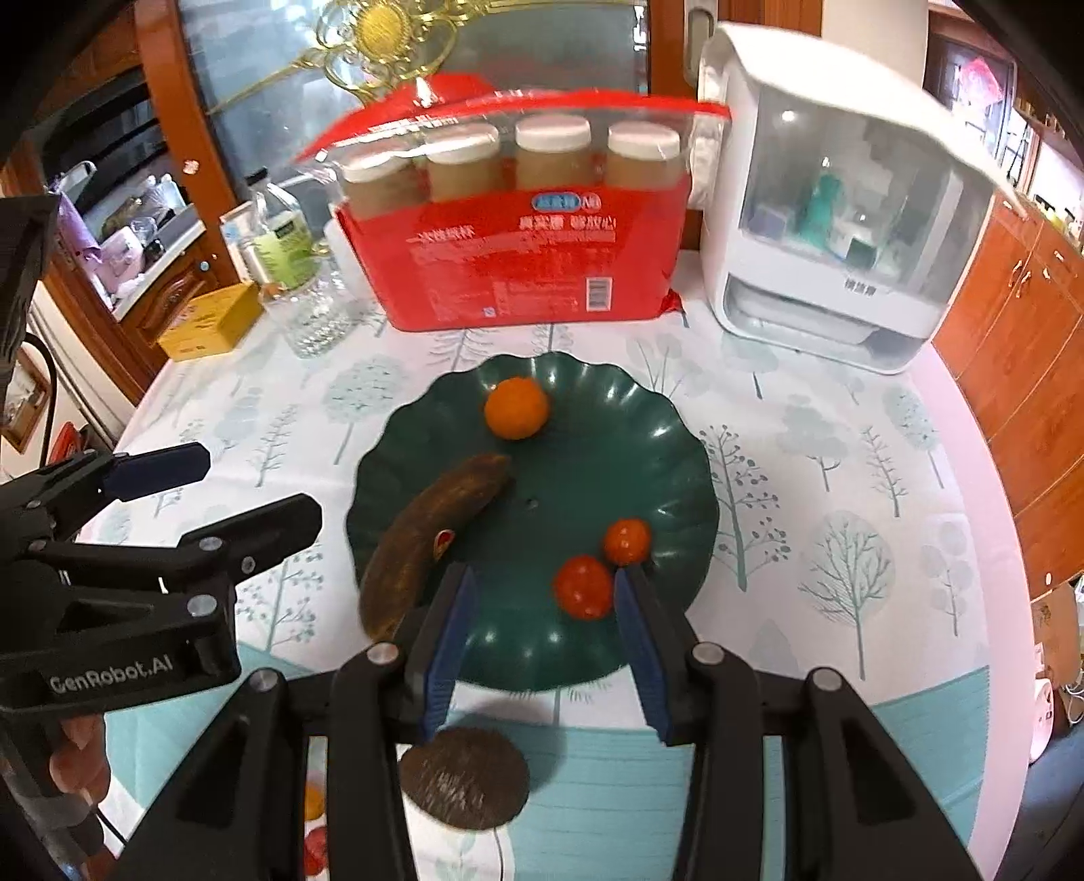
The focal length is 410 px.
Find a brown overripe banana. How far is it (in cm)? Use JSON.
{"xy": [434, 522], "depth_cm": 23.6}
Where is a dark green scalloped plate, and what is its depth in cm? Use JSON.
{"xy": [644, 448], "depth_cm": 28.4}
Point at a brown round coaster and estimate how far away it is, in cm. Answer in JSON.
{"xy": [465, 778], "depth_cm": 14.7}
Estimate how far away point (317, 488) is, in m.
0.301
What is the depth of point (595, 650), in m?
0.213
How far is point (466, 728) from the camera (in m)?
0.173
